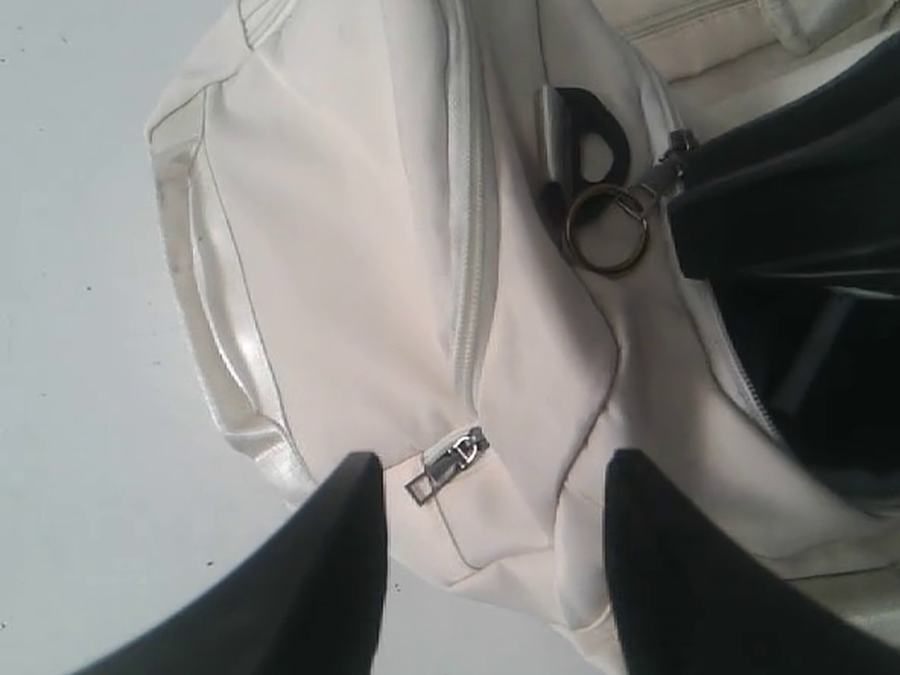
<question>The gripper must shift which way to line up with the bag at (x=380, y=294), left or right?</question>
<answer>Left, judging by the image.</answer>
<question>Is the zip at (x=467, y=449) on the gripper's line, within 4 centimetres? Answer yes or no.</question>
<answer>No</answer>
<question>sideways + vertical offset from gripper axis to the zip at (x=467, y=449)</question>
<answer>Aligning the claw with the zip at (x=467, y=449) in the gripper's frame takes 0.3 inches left and 3.4 inches down.</answer>
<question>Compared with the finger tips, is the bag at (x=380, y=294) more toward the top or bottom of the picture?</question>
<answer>The bag at (x=380, y=294) is nearer the top of the picture than the finger tips.</answer>
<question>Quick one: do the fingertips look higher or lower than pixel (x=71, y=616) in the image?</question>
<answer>The fingertips are higher in the image.</answer>
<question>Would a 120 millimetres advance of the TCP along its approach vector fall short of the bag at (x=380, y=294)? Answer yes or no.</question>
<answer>Yes</answer>
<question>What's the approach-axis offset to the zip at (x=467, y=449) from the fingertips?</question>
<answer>Around 6.2 inches forward.</answer>
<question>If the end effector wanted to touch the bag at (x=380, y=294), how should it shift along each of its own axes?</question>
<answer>Go 1.7 inches left, 1.2 inches down and 7.3 inches forward.</answer>
